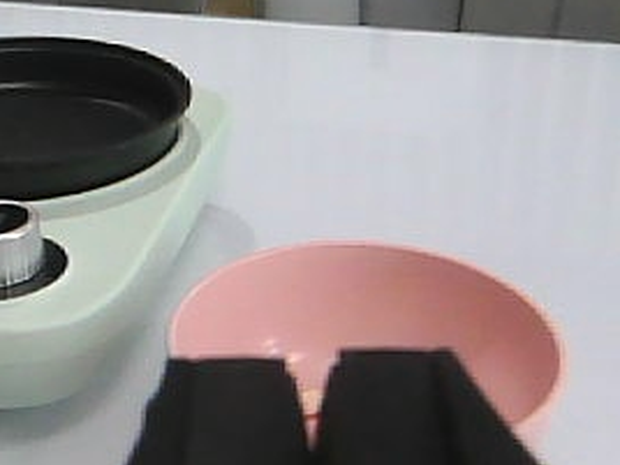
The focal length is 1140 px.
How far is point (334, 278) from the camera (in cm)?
43.3
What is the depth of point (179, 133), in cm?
52.9
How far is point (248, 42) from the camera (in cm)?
87.2
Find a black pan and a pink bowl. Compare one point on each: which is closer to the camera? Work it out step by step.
Black pan: at (17, 119), depth ≈ 55.8 cm
Pink bowl: at (299, 304), depth ≈ 42.9 cm
Compare the depths: 42.9 < 55.8
Closer: pink bowl
